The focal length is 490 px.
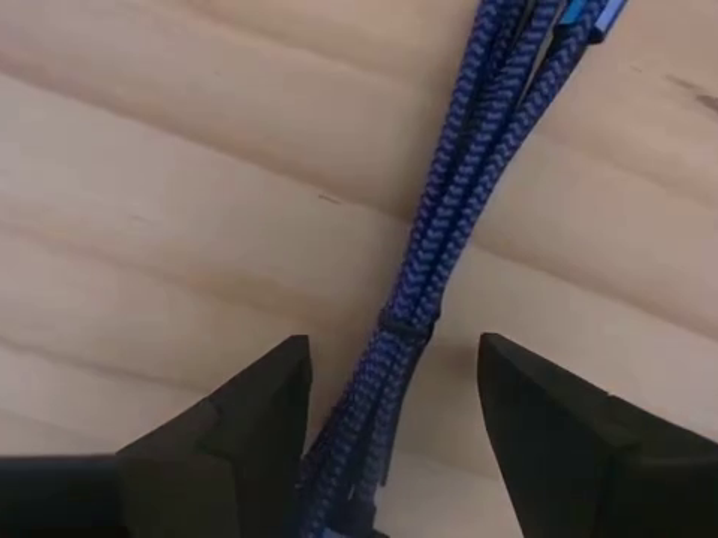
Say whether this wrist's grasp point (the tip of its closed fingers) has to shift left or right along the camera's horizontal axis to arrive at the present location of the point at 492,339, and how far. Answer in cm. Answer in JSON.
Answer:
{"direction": "right", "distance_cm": 1.9}

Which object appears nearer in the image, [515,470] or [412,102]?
[515,470]

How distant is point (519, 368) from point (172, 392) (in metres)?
0.077

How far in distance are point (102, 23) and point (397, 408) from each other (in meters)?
0.108

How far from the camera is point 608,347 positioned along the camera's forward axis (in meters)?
0.122

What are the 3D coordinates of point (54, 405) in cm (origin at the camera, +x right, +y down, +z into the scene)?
(-7.0, 3.2, 11.0)

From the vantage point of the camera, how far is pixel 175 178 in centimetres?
10.9

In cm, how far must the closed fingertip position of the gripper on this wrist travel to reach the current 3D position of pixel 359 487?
3.1

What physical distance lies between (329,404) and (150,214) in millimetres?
60

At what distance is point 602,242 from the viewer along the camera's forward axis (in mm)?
120

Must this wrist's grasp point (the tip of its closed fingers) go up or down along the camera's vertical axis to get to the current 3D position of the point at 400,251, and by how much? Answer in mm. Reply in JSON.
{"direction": "up", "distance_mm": 23}

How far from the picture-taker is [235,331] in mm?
113

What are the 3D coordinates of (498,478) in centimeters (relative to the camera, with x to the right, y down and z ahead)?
(3.5, 5.3, 12.1)

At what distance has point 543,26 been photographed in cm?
10.3

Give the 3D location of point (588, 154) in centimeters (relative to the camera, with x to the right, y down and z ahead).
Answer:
(5.6, -2.8, 11.8)

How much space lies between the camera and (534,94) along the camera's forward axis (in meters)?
0.104

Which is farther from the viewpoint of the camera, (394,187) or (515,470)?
(394,187)

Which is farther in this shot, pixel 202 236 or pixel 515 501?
pixel 202 236

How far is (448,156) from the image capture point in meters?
0.105

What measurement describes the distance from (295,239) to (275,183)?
0.014m

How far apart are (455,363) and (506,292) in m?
0.021

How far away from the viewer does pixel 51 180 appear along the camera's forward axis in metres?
0.107

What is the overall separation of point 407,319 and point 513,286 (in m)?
0.032

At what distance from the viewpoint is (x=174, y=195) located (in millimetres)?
109

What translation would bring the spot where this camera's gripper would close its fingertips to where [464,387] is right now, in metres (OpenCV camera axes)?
(0.017, 0.010, 0.010)
